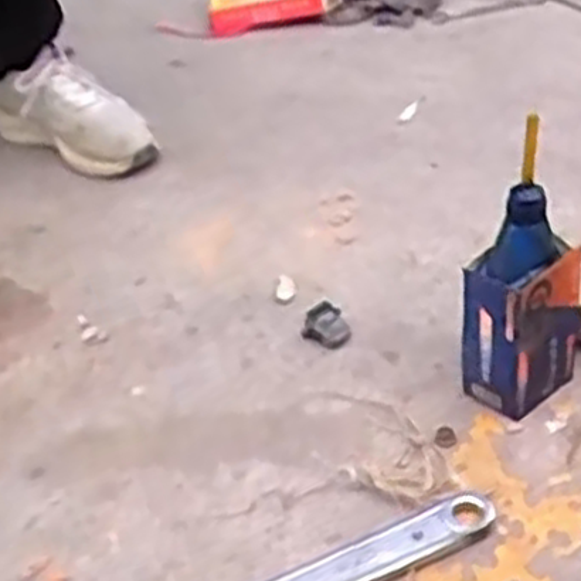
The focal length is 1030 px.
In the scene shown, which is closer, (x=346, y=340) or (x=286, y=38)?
(x=346, y=340)

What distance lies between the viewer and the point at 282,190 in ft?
3.852

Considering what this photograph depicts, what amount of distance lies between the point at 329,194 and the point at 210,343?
277 mm

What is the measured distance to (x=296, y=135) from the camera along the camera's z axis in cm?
130.0

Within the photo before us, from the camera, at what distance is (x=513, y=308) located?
0.777m

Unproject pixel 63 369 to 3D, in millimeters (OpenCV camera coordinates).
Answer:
(-205, 71, 950)

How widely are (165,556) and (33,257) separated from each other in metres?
0.456

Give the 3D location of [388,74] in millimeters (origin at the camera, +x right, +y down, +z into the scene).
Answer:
(134, -293, 1410)

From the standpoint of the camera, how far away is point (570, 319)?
818 millimetres

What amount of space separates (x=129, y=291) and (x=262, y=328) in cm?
15.6

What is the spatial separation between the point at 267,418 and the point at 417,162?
0.468 metres

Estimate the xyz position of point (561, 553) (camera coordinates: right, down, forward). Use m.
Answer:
(0.192, 0.186, 0.712)

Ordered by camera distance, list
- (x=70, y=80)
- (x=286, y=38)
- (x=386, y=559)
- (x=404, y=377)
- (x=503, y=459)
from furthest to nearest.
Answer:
1. (x=286, y=38)
2. (x=70, y=80)
3. (x=404, y=377)
4. (x=503, y=459)
5. (x=386, y=559)

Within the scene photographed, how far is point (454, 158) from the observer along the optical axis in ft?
3.996

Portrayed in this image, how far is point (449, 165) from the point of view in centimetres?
119.6

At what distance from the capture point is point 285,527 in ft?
2.503

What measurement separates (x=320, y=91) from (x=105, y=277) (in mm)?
491

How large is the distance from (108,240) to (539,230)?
51.6 cm

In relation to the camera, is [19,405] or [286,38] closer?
[19,405]

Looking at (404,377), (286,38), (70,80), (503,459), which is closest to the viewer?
(503,459)

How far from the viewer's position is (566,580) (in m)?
0.695

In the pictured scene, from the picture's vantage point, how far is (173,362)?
3.076 feet
